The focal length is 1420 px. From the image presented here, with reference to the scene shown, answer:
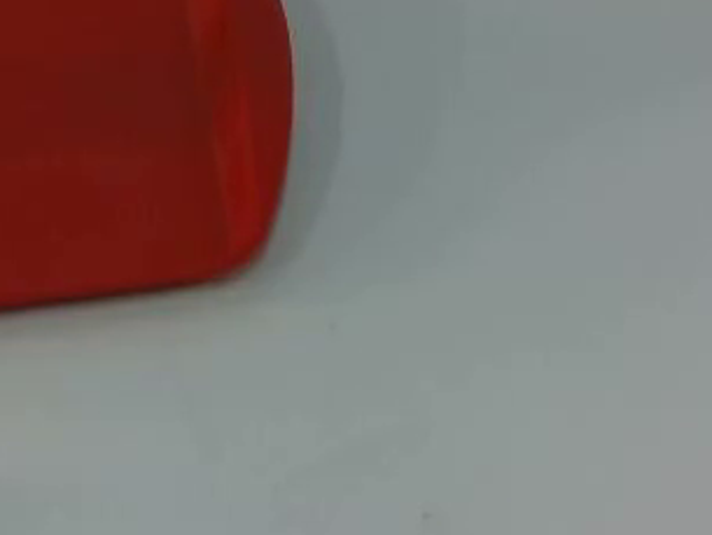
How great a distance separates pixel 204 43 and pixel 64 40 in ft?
0.21

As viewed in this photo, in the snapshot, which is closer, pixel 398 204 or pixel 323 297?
pixel 323 297

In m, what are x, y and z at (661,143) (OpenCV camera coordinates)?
(0.121, -0.049, 0.582)

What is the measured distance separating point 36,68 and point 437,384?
0.24 metres

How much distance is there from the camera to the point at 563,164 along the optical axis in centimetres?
57.4

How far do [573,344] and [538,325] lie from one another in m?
0.01

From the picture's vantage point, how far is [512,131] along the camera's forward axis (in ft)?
1.93

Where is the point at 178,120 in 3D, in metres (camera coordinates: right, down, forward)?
(-0.073, -0.061, 0.590)

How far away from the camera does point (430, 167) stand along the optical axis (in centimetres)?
57.3

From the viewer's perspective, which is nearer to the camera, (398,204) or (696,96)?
(398,204)

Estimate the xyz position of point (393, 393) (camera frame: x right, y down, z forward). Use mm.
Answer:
(13, 44, 493)

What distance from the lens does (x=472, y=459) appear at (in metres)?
0.47

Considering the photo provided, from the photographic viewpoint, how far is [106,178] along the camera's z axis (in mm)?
566

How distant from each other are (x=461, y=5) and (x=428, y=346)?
20.1 cm

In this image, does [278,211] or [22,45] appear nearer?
[278,211]

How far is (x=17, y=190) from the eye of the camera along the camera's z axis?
0.56 metres

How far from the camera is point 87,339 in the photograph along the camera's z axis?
1.676ft

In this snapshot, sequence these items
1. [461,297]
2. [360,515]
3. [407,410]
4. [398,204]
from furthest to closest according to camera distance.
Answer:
1. [398,204]
2. [461,297]
3. [407,410]
4. [360,515]

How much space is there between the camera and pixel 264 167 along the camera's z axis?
54.7cm

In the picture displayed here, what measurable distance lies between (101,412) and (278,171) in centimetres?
12.0

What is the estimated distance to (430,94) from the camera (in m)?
0.60

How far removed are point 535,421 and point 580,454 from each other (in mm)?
19

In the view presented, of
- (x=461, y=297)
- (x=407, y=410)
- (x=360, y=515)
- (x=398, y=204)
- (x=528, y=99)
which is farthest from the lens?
(x=528, y=99)
